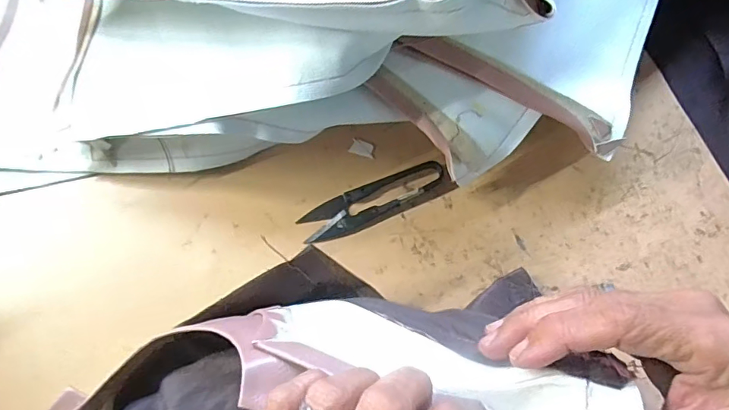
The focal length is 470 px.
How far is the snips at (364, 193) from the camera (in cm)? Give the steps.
Edges: (303, 242), (449, 178)
Real span ≈ 10.5 cm
Span in pixels = √((449 − 303)² + (242 − 178)²) = 159 px
Depth = focal length × real span / span in pixels = 470 × 10.5 / 159 = 31.0 cm
